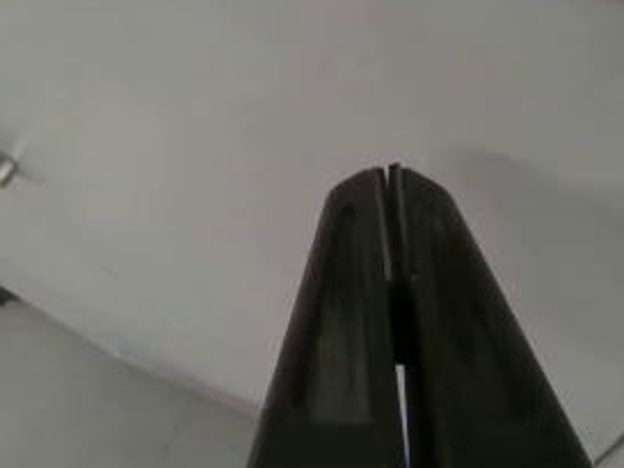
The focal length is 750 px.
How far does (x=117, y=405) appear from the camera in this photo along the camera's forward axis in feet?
3.317

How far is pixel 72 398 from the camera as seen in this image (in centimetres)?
103.1

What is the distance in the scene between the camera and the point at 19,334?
1088mm

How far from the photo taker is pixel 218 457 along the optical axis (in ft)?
3.131
